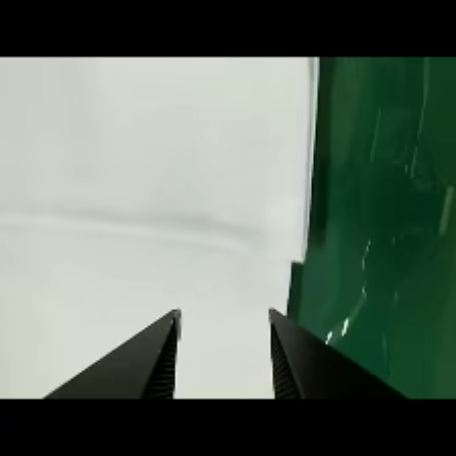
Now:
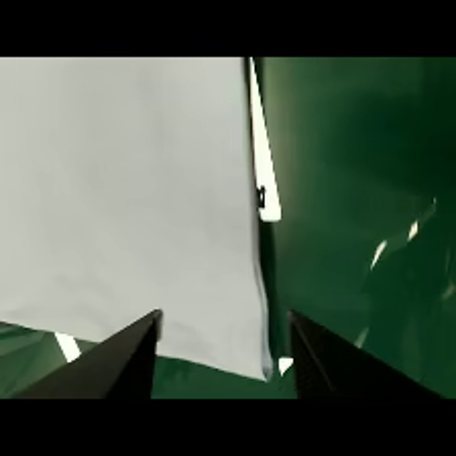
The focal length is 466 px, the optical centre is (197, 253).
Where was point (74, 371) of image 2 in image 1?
on the gripper
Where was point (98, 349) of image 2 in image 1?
on the gripper
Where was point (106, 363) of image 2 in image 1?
on the gripper
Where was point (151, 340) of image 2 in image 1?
on the gripper
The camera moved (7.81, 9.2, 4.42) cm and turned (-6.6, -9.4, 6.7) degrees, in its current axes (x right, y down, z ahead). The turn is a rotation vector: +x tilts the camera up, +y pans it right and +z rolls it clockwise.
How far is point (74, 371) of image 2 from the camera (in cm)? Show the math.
In image 1: it moves with the camera, so can't triangulate
Estimated depth ≈ 11.7 cm
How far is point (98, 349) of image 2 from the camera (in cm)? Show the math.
In image 1: it moves with the camera, so can't triangulate
Estimated depth ≈ 13.2 cm
